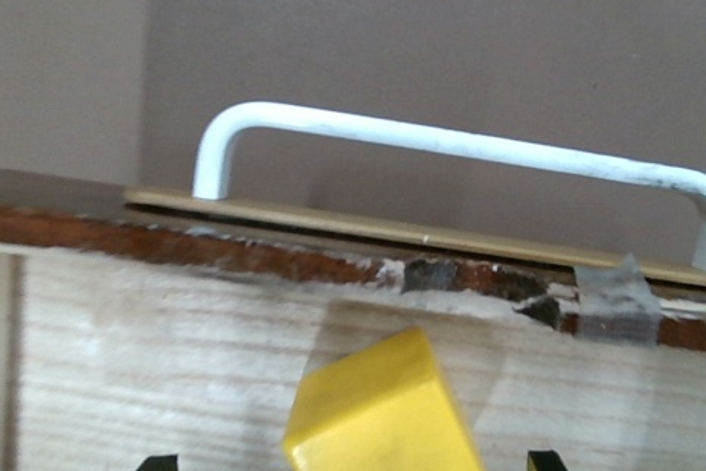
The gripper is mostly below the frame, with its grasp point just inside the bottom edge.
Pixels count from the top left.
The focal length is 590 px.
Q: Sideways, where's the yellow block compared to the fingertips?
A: 0.9 cm right
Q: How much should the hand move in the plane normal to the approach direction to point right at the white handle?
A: 3.3 cm right, 8.8 cm up
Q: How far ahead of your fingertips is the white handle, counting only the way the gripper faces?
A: 1.6 cm
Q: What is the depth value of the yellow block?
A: 16.6 cm
